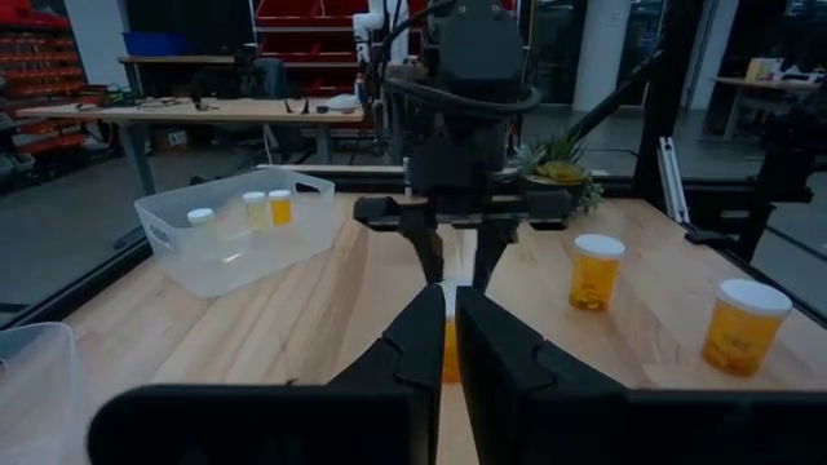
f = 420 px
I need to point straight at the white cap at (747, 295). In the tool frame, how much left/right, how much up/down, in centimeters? You'd move 24.8 cm to the right and 9.9 cm down.
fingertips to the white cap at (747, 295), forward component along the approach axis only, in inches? The white cap at (747, 295) is 7.6 in ahead.
